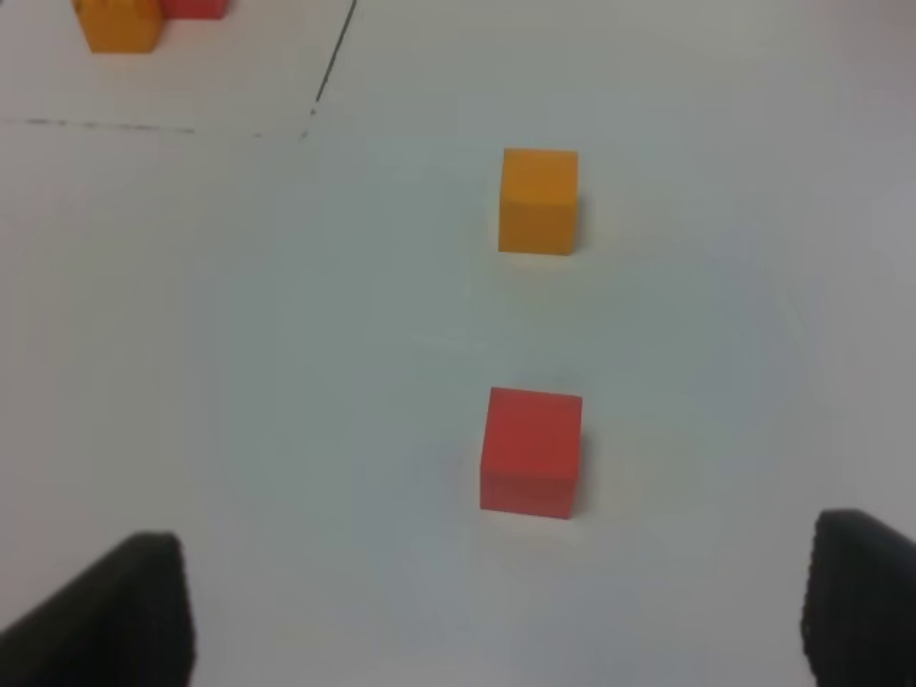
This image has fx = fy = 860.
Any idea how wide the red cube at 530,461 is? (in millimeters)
37
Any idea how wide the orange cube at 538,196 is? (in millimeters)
36
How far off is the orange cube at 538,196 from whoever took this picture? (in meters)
0.410
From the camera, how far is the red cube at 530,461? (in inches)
13.0
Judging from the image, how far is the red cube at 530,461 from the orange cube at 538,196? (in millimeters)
141
